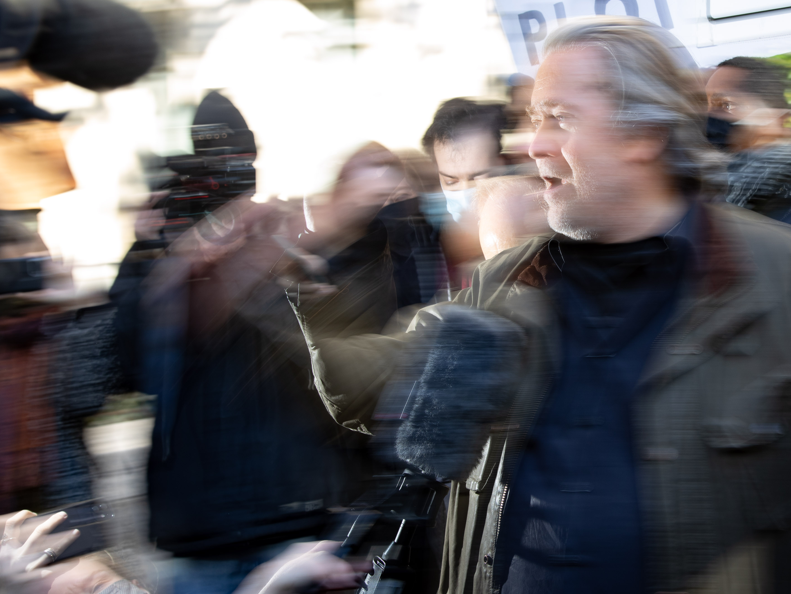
**Question:** The surface at (530,482) vs the surface at (375,70): is the first one farther from the camera?
A. No B. Yes
**Answer:** B

**Question:** The surface at (644,146) vs the surface at (326,63): is the first one farther from the camera?
A. Yes B. No
**Answer:** A

**Question:** What distance is the furry microphone cover seen at (460,390) from the camera at?
A. 0.22 m B. 0.90 m C. 1.80 m D. 0.45 m
**Answer:** C

